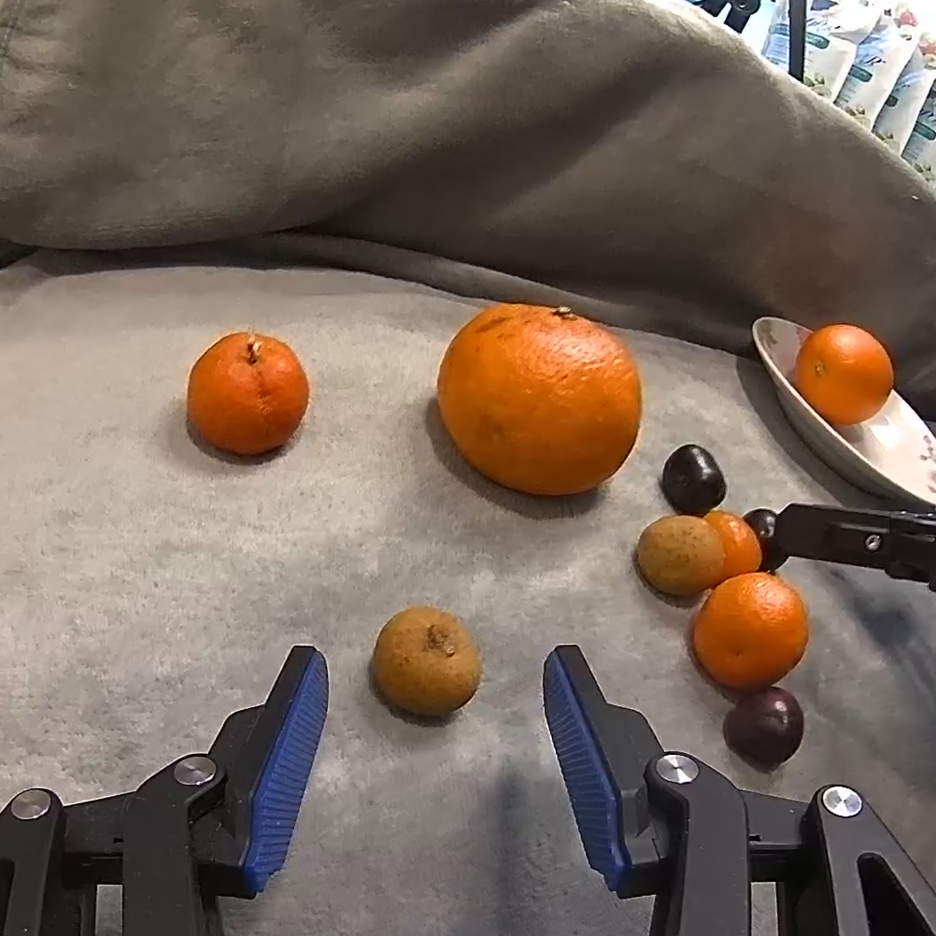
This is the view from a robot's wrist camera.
the bunched grey blanket near (x=402, y=98) depth value	8.3in
the brown longan near (x=427, y=660) breadth	1.0in
the brown longan near (x=427, y=660) vs the mandarin near (x=248, y=394) nearer	the brown longan
the mandarin near (x=248, y=394) to the brown longan near (x=427, y=660) straight line	3.9in
